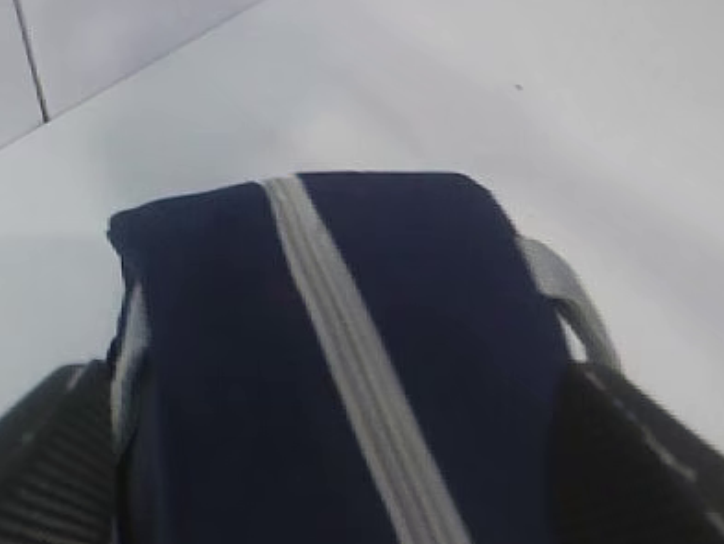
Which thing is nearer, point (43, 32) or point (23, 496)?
point (23, 496)

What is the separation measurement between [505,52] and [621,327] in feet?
0.670

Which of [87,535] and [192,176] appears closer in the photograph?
[87,535]

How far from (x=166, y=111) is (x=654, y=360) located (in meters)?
0.301

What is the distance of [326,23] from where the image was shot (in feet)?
1.913

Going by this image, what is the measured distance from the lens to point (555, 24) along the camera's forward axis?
599 mm

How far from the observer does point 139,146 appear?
1.673ft

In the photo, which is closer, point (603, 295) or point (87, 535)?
point (87, 535)

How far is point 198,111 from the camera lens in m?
0.529

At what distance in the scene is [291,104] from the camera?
1.770 ft

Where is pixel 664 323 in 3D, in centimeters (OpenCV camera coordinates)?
(15.3, 2.5, 47.5)

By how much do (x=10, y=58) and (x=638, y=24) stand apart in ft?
1.313

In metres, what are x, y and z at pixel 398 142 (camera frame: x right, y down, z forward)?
(0.022, -0.076, 0.528)

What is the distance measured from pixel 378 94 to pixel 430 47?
0.057 metres

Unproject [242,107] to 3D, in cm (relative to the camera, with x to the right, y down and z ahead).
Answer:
(-7.2, -9.8, 53.4)

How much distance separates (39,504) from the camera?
0.304 feet

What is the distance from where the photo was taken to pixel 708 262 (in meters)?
0.499

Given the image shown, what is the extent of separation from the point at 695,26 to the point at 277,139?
0.980 feet

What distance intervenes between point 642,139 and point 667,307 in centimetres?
11.8

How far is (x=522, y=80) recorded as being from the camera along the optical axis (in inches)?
22.32

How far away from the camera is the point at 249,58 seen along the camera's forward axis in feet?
1.831
